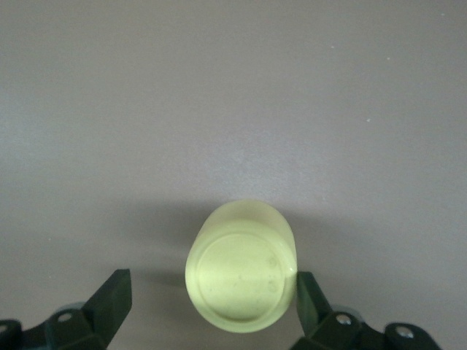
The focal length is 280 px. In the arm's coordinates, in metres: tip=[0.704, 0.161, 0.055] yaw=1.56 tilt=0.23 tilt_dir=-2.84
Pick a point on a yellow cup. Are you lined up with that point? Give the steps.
Yellow cup: pixel (244, 274)
Where the gripper would land: (216, 278)
Gap right in the image ~ 0.017 m
Gap up in the image ~ 0.009 m
Image right, in the arm's axes = (cos(yaw), sin(yaw)) = (cos(1.56), sin(1.56)) = (0.011, 1.000)
Image up, in the arm's axes = (-sin(yaw), cos(yaw)) = (-1.000, 0.011)
Move = gap right * image right + gap up * image up = 0.017 * (0.011, 1.000) + 0.009 * (-1.000, 0.011) = (-0.009, 0.017) m
New position = tip + move = (0.704, 0.161) + (-0.009, 0.017) = (0.695, 0.178) m
Distance to move = sqrt((-0.009)**2 + 0.017**2) = 0.019 m
Lined up (within 0.02 m)? 0.019 < 0.02, so yes
